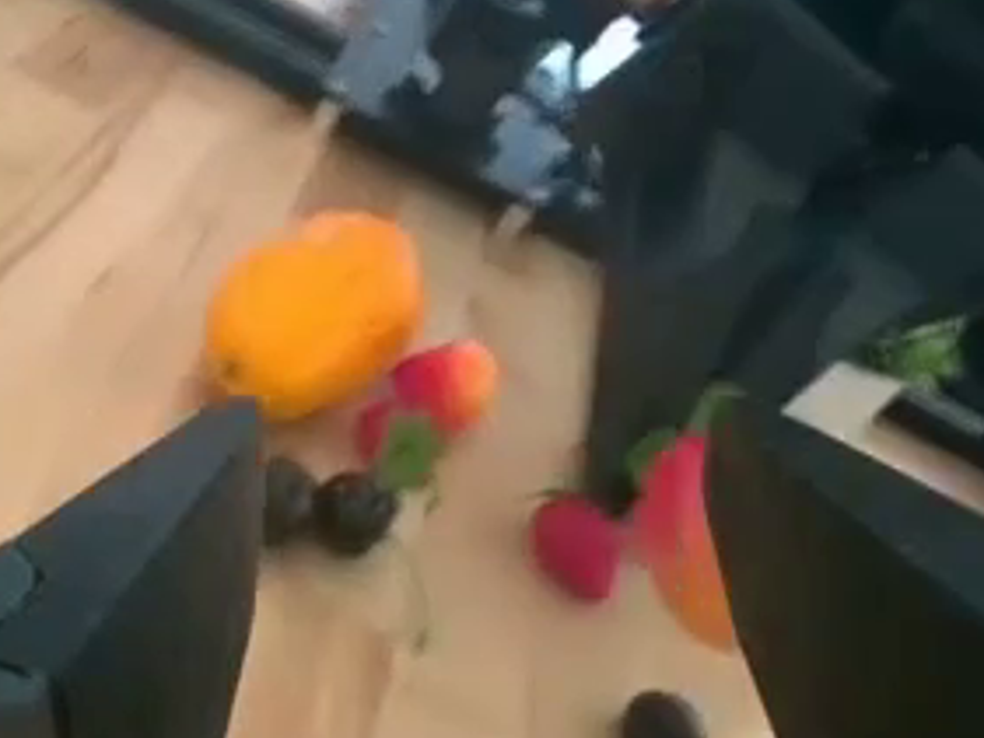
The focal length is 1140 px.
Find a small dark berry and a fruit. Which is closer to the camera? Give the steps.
Small dark berry: at (663, 732), depth ≈ 31.7 cm
Fruit: at (320, 295), depth ≈ 36.2 cm
Comparison: 31.7 < 36.2
Closer to the camera: small dark berry
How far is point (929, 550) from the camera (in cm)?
7.4
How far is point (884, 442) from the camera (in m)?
0.581
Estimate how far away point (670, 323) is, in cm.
17.0
